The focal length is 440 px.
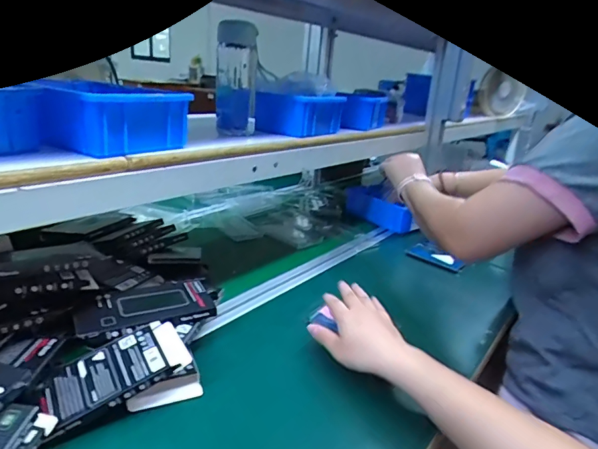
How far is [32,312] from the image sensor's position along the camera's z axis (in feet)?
1.54

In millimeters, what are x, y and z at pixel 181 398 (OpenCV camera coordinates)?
(-124, 184, 462)

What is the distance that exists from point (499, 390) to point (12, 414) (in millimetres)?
658

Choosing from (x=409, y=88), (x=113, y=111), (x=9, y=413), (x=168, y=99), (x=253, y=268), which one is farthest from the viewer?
(x=409, y=88)

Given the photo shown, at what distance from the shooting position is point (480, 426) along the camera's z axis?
406 millimetres

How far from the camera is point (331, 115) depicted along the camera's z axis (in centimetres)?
75.7

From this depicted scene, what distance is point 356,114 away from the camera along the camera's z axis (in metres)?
0.81

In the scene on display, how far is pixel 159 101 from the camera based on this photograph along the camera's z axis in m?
0.48

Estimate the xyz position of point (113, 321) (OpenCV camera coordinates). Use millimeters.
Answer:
(-208, 109, 491)

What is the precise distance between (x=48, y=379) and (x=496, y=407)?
0.43 m

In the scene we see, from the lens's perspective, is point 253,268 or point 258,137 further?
point 253,268

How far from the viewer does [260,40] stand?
1350 millimetres

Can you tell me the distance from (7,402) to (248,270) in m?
0.57

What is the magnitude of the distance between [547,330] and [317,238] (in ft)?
1.48

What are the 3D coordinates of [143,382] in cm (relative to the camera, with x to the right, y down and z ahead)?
(-15.0, 15.2, 42.2)

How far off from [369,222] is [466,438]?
2.205 ft

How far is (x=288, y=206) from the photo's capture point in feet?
3.49

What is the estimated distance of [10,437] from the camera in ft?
1.11

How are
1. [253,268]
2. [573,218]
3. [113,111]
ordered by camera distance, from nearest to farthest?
[113,111]
[573,218]
[253,268]

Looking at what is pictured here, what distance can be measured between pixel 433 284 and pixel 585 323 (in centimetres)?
25.9

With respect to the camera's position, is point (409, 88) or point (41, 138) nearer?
point (41, 138)

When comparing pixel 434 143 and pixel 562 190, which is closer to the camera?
pixel 562 190

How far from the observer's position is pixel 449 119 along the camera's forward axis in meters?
1.10
